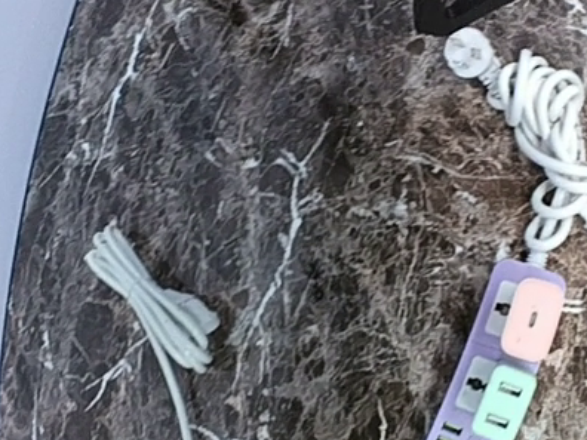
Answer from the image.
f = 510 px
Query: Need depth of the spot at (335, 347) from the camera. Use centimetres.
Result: 36.6 cm
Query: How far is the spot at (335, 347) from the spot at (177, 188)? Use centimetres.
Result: 20.8 cm
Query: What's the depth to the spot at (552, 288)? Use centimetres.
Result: 24.4 cm
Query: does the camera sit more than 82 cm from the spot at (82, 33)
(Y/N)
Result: N
